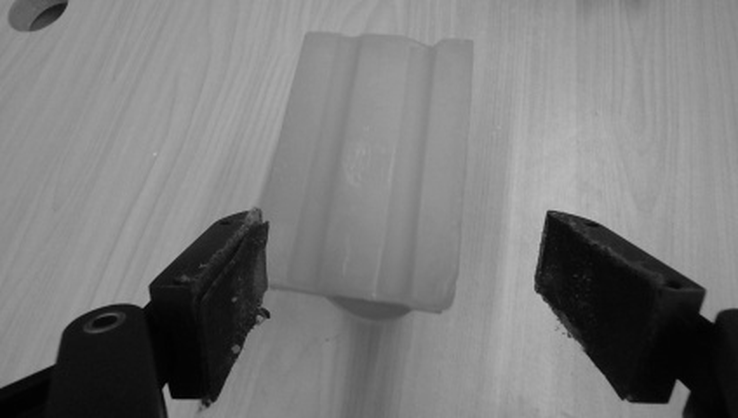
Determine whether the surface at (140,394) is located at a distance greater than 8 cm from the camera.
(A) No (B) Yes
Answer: A
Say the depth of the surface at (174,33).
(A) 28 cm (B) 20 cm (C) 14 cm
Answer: A
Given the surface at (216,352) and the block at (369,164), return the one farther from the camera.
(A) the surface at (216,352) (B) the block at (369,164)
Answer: B
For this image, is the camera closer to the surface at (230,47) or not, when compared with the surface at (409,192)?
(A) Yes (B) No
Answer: B
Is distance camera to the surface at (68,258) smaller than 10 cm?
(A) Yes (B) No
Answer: B
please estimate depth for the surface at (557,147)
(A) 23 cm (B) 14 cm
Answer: A
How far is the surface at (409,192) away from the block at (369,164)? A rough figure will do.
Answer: 2 cm
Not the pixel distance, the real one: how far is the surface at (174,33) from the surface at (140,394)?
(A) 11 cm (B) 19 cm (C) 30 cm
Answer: C
